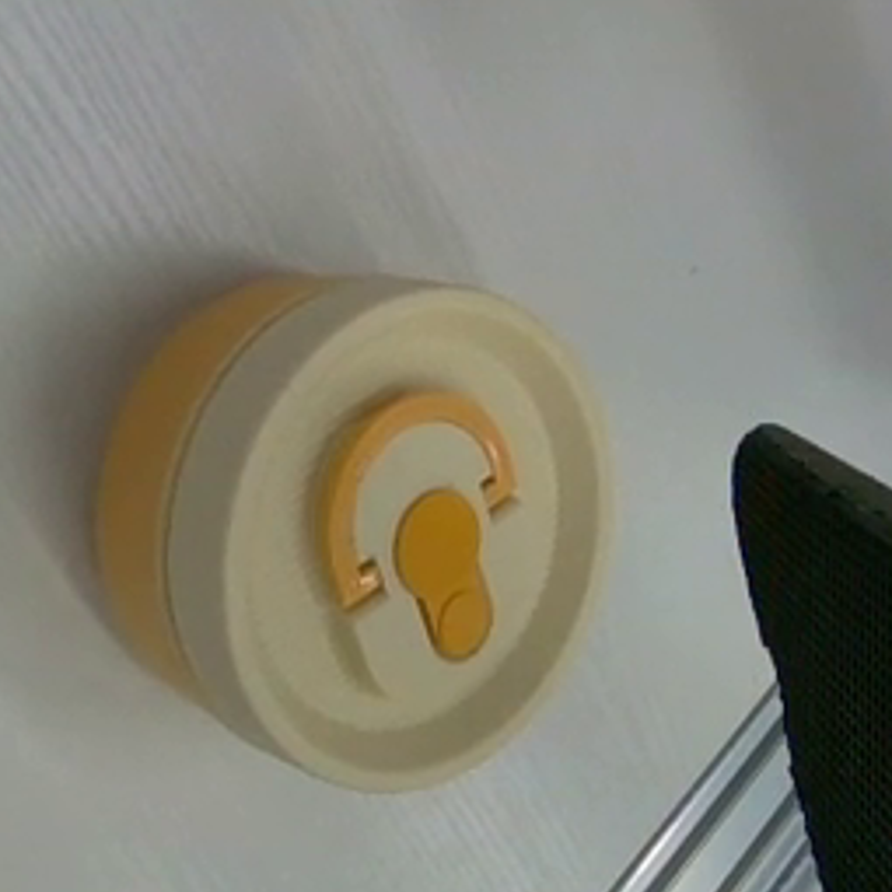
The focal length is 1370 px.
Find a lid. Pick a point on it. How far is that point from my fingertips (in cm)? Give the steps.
Where the fingertips would meet: pixel (327, 465), depth ~ 14.9 cm
Lid: pixel (390, 515), depth ~ 30.0 cm
Forward = object depth - fingertip depth = 30.0 - 14.9 = 15.1 cm
Right of the fingertips ~ 1.5 cm
Down from the fingertips ~ 3.1 cm
Total distance = sqrt(forward**2 + right**2 + down**2) = sqrt(15.1**2 + 1.5**2 + 3.1**2) = 15.5 cm
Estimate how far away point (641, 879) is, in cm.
45.8
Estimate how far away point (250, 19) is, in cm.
34.5
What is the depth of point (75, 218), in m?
0.32
